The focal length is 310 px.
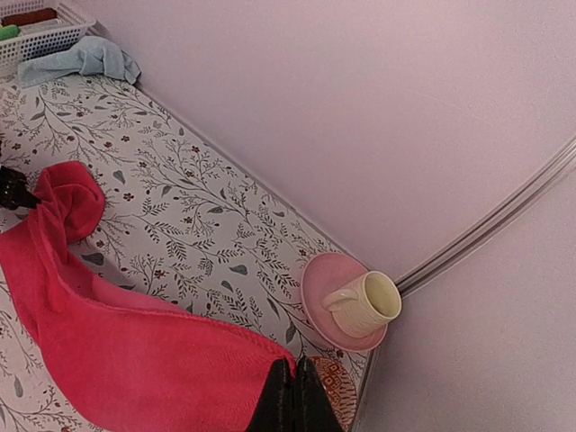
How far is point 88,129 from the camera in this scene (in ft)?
1.56

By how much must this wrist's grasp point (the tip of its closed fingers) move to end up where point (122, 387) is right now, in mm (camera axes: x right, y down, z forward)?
(-152, 104, 125)

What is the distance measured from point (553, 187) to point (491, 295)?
0.23 meters

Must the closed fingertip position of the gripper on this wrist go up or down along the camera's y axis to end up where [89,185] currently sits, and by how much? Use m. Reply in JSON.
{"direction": "up", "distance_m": 0.096}

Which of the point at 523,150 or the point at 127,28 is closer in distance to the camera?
the point at 523,150

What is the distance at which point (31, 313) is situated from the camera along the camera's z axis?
254mm

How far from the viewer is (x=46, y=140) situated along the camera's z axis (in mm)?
410

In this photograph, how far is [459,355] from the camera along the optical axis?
37.7 cm

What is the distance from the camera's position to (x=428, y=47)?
40.2 centimetres

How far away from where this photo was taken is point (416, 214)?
563mm

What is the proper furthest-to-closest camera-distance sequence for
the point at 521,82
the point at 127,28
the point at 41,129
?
1. the point at 127,28
2. the point at 41,129
3. the point at 521,82

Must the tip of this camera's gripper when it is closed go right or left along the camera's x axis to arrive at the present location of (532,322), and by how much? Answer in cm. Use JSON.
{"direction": "right", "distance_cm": 31.4}

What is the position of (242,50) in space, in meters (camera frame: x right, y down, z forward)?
(-0.089, -0.308, 0.519)

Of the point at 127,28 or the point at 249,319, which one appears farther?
the point at 127,28

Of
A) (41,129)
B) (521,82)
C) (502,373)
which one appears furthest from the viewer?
(41,129)

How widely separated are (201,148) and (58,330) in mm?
447

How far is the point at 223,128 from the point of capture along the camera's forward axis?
24.56 inches

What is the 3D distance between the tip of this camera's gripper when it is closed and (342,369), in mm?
350

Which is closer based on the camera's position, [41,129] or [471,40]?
[471,40]

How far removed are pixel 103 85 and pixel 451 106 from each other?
70.7 cm

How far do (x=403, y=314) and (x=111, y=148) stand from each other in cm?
66.4

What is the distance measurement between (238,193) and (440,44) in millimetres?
449

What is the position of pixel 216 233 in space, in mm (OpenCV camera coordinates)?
(-121, 32, 499)

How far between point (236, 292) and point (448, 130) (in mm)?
438

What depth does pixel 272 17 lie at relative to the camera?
466 millimetres

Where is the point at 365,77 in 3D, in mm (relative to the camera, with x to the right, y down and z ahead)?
(128, -228, 469)

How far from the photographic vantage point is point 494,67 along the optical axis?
373mm
